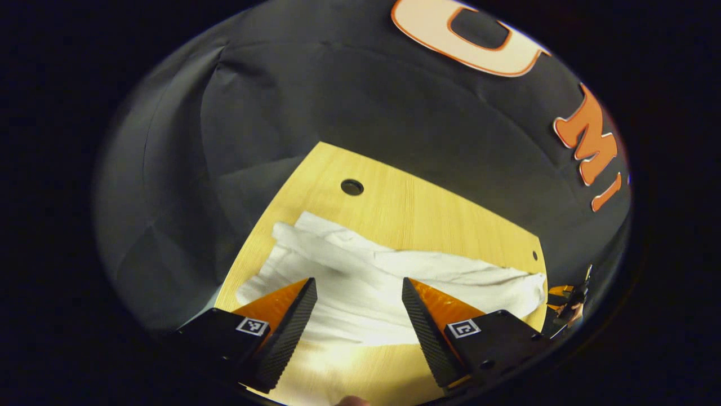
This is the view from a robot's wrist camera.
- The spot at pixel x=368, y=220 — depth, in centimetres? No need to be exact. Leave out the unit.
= 40
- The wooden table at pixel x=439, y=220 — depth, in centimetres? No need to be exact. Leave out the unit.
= 47
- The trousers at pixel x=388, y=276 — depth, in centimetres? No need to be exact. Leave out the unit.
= 30
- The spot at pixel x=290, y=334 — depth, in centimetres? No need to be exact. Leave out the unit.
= 7
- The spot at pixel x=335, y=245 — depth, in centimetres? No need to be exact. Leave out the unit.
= 32
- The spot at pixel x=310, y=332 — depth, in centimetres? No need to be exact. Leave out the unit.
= 21
